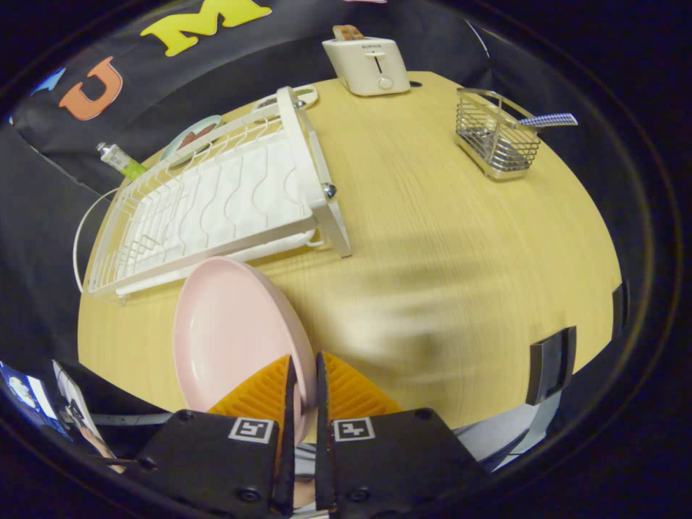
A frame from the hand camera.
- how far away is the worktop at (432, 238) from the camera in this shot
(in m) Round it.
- That's 0.21 metres.
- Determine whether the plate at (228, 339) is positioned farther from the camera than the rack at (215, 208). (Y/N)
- N
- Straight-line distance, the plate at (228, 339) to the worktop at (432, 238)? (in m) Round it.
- roughly 0.22 metres
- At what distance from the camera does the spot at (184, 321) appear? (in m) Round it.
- The depth is 0.20 metres.
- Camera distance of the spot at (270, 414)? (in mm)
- It's roughly 75 millimetres from the lens.
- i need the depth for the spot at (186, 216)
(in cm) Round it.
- Estimated at 29 centimetres.
